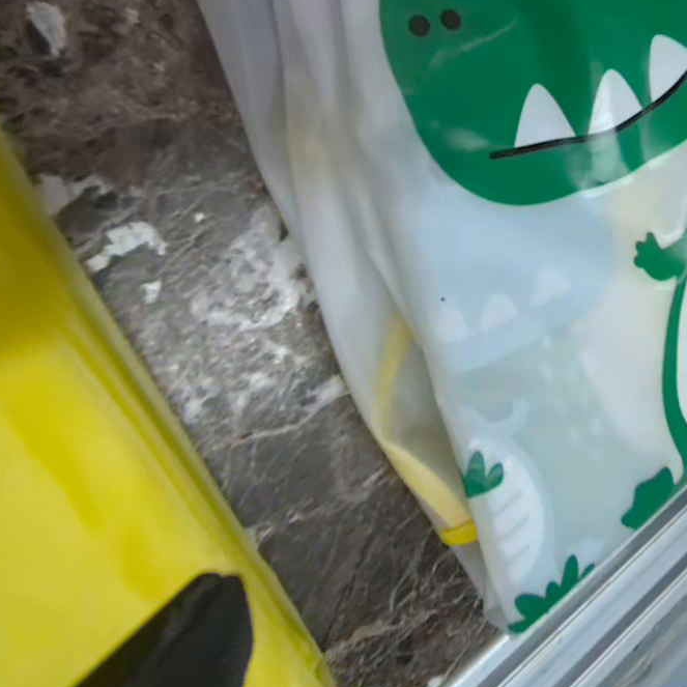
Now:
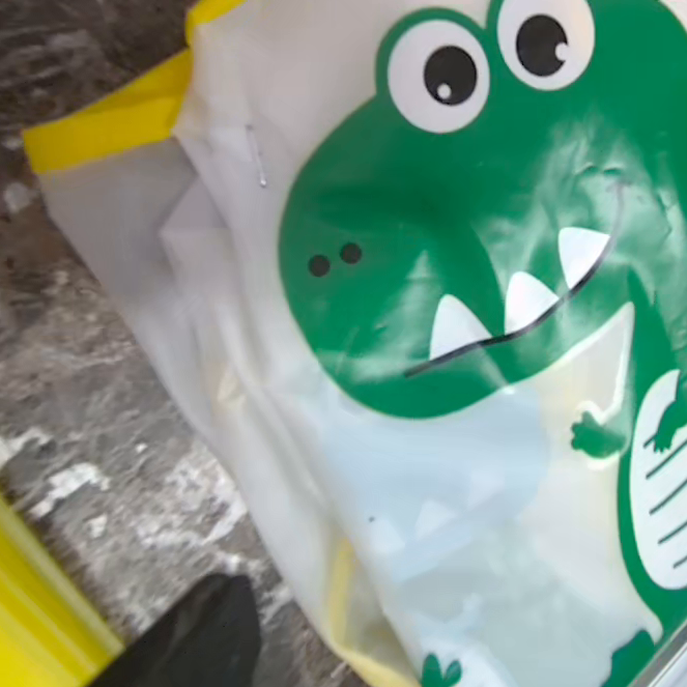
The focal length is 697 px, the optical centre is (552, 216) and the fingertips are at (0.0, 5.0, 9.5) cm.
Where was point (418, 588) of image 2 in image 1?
[473, 383]
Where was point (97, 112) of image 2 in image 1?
out of view
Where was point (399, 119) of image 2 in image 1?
out of view
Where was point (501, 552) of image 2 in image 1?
[553, 361]
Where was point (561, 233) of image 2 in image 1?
[654, 39]
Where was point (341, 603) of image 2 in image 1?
[387, 399]
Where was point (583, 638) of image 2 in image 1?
[614, 465]
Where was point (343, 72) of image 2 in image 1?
out of view
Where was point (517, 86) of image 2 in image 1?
out of view
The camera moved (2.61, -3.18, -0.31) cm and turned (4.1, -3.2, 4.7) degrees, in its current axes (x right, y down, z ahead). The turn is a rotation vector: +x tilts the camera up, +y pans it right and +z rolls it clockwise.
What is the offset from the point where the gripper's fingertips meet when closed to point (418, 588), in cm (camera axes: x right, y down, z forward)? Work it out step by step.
Same point in image 1: (473, 383)
Lens distortion: small, but non-square pixels can throw off triangulation
Estimated depth: about 16.3 cm
Right of the camera: about -3.1 cm
Down from the camera: about 8.1 cm
From the fingertips = (right, down, depth) - fingertips = (-3.1, 8.1, 16.3) - (0.0, 5.0, 9.5) = (-3.1, 3.1, 6.8) cm
If I closed now, would that point be between the fingertips? no
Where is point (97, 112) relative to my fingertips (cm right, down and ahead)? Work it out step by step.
Same point in image 1: out of view, so can't triangulate
Estimated depth: about 13.7 cm
Right of the camera: about -8.9 cm
Down from the camera: about -1.9 cm
From the fingertips = (right, down, depth) - fingertips = (-8.9, -1.9, 13.7) - (0.0, 5.0, 9.5) = (-8.9, -6.9, 4.2) cm
If I closed now, would that point be between the fingertips? no
